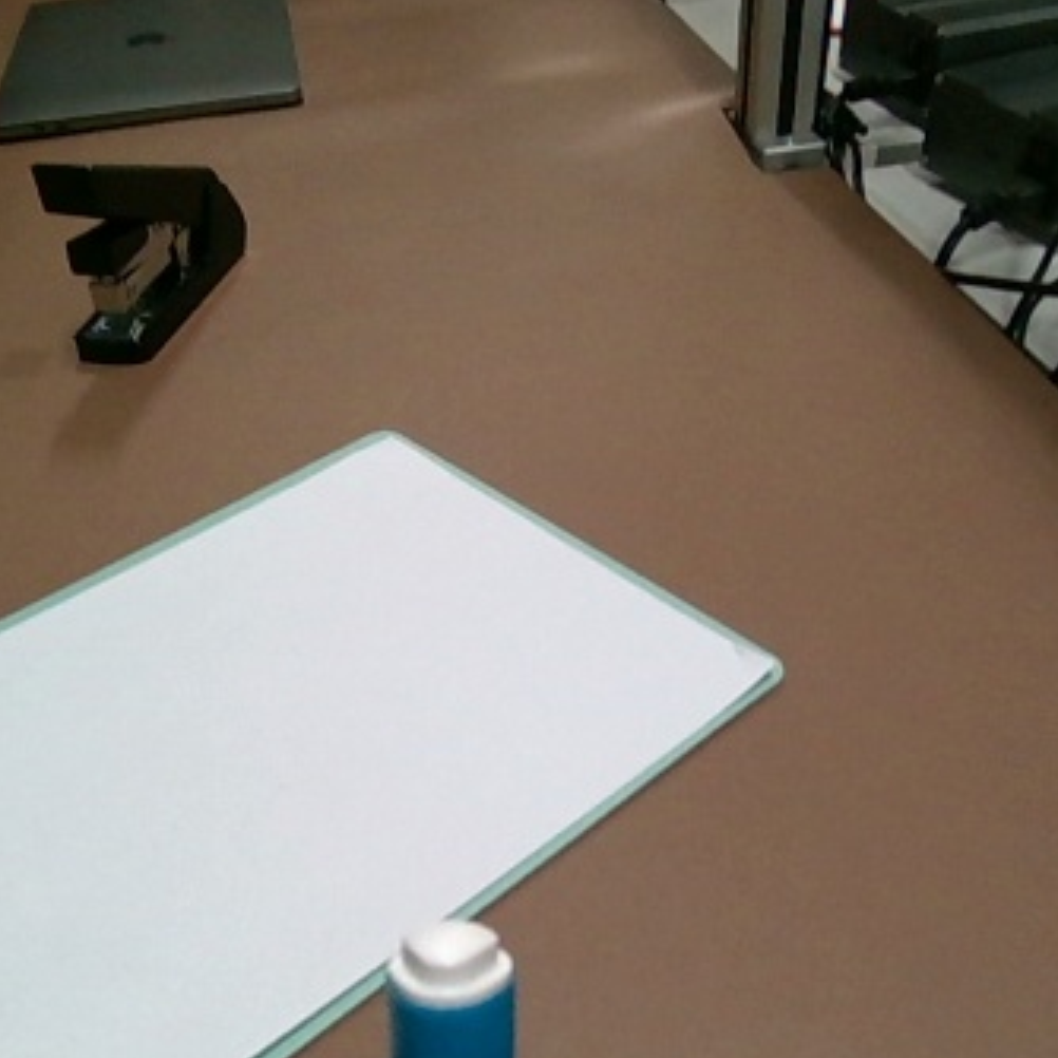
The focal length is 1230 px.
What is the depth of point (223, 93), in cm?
84.0
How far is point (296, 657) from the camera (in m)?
0.424
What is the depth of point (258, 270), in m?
0.656
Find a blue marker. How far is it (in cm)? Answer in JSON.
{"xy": [451, 970], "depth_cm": 14.6}
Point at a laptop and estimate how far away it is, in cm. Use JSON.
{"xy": [185, 52], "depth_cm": 90.8}
